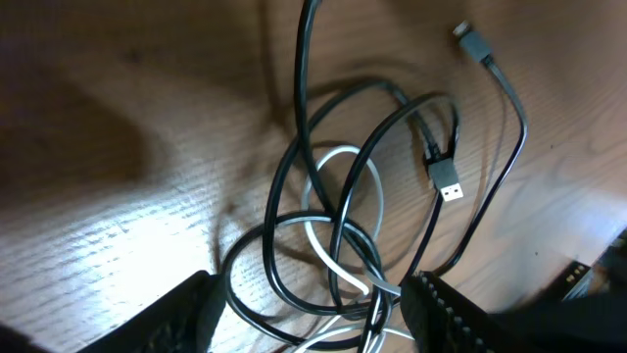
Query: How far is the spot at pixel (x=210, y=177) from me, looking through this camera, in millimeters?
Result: about 127 millimeters
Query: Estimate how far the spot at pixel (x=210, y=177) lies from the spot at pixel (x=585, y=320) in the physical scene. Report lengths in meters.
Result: about 0.150 meters
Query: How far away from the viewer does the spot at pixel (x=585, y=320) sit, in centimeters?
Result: about 11.5 centimeters
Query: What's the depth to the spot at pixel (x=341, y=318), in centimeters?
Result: about 19.4 centimeters
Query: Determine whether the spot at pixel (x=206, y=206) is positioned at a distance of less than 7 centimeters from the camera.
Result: no
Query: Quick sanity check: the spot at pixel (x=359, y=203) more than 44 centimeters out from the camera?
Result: no
